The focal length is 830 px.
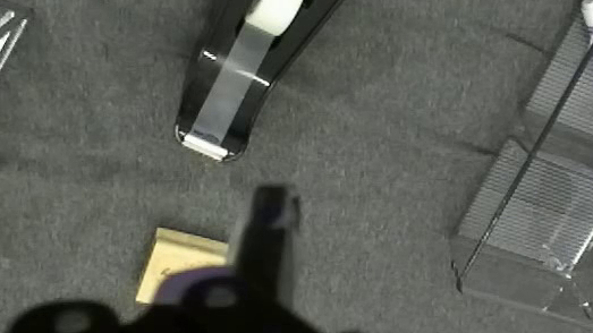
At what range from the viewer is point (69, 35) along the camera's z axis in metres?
0.52

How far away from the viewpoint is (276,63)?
49.6 centimetres

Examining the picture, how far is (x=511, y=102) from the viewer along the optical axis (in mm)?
580

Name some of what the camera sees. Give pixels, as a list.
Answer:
- block [168, 261]

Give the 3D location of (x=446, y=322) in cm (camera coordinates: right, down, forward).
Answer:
(12.1, 12.5, 66.6)

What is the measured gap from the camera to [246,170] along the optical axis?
582 mm

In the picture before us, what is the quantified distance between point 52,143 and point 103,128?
0.03 meters

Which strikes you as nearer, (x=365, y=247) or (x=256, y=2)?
(x=256, y=2)

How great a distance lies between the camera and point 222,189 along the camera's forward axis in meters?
0.59

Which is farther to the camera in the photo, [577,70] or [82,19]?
[577,70]

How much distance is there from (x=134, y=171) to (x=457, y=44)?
235mm

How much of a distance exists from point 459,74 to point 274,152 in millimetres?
139

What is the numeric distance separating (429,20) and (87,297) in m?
0.31

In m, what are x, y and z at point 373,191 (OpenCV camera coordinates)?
(0.056, 0.018, 0.602)

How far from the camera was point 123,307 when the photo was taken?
2.046ft

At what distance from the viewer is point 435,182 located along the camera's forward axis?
604mm

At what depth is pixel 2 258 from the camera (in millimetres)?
592

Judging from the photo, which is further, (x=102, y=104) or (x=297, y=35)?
(x=102, y=104)
